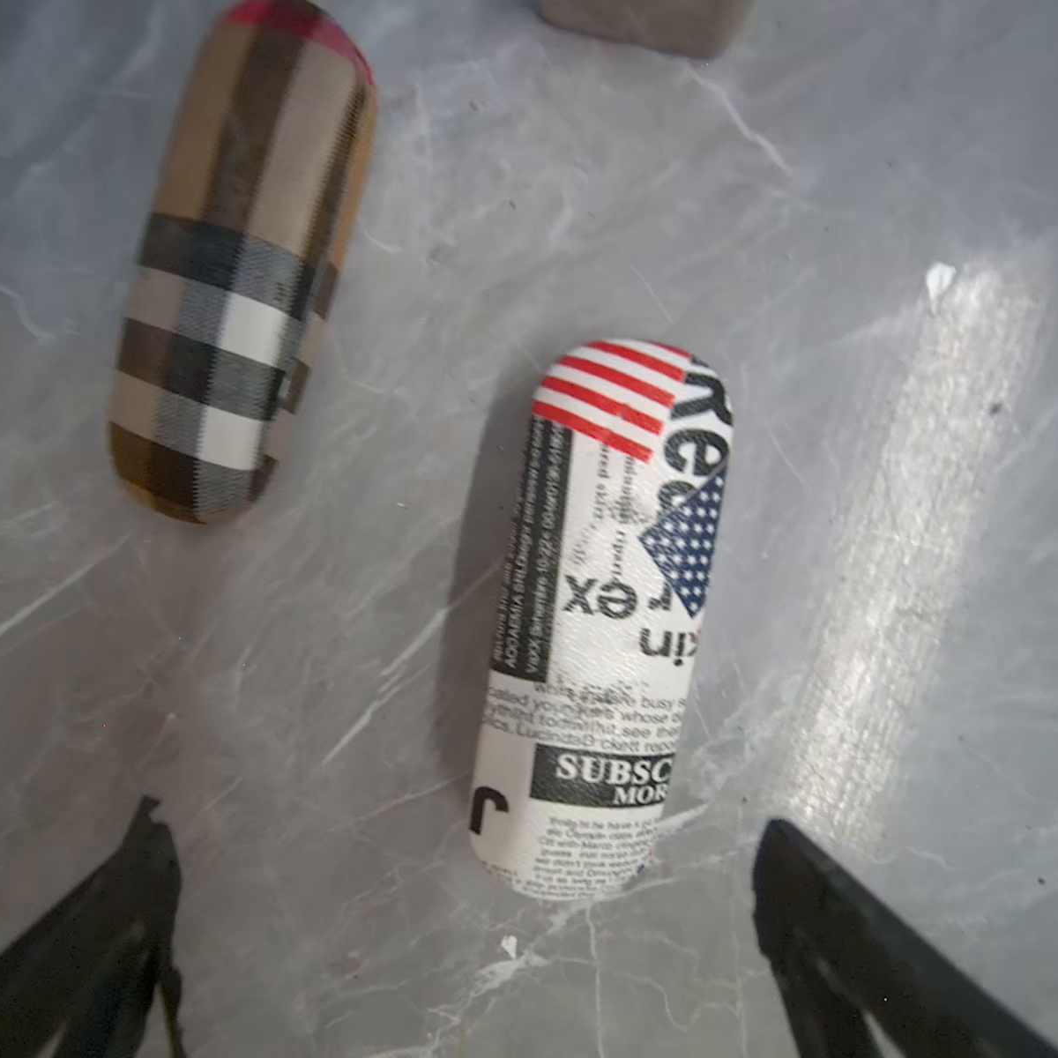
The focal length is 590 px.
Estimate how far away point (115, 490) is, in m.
0.237
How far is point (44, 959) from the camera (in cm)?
6.2
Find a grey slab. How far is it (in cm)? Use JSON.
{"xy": [1027, 582], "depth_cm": 17.8}
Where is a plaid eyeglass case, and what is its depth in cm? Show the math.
Pixel: (269, 156)
Edges: (145, 232), (335, 285)
Apparent size = √((335 - 145)² + (285 - 232)²) = 197 px
True size ≈ 6.1 cm
Depth = focal length · true size / apparent size = 590 · 6.1 / 197 = 18.3 cm
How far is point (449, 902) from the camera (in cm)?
21.8
